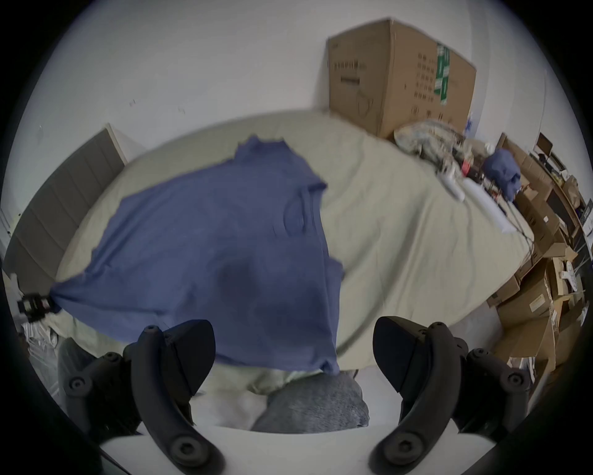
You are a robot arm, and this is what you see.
- How far is point 167,161 to point 372,135, in millimetres? Reply in plain English.
- Roughly 838 mm.
- Of point 167,161 and point 284,257, which sits deeper in the scene? Reply in plain English.
- Point 167,161 is farther.
- Point 148,166 from point 411,272, distance, in millimetres? Reply in plain English.
- Somewhere around 1023 mm.
- Kindly provide the distance between point 439,305 and point 384,196. (in millimetres) Reply in plain English.
- Looks like 231 mm.
